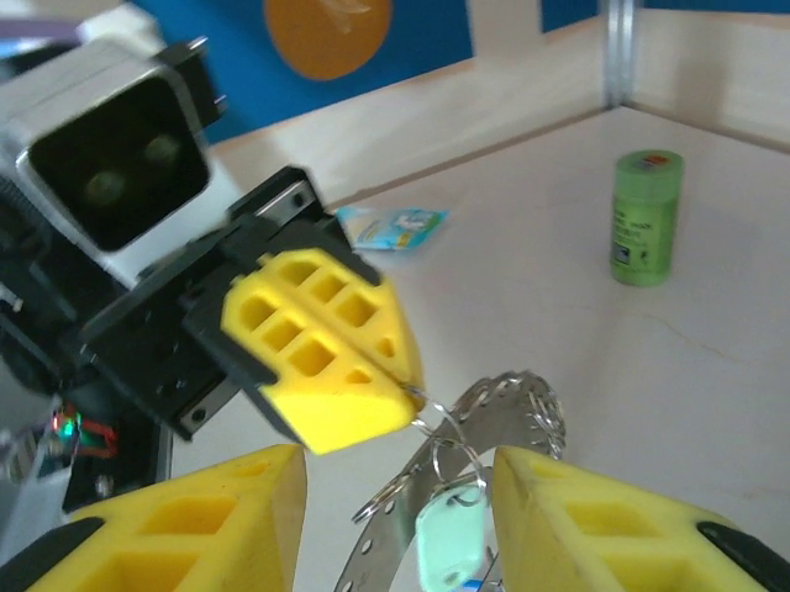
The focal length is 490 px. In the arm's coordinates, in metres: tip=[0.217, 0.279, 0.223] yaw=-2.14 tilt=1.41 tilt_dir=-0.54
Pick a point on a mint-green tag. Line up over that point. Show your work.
Mint-green tag: at (451, 527)
Going straight down, the gripper lands: below the picture
Offset right in the picture ≈ 0.003 m
Offset up in the picture ≈ 0.019 m
Picture right, in the arm's axes = (cos(yaw), sin(yaw)) = (cos(-2.14), sin(-2.14)) = (-0.539, -0.842)
Picture up, in the arm's axes = (-sin(yaw), cos(yaw)) = (0.842, -0.539)
Move = offset right × picture right + offset up × picture up = 0.003 × (-0.539, -0.842) + 0.019 × (0.842, -0.539) = (0.014, -0.013) m
Target = tip + move = (0.217, 0.279) + (0.014, -0.013) = (0.231, 0.266) m
Distance to move = √(0.014² + (-0.013)²) = 0.019 m
Lined up before the move (within 0.02 m)? 0.019 < 0.02, so yes
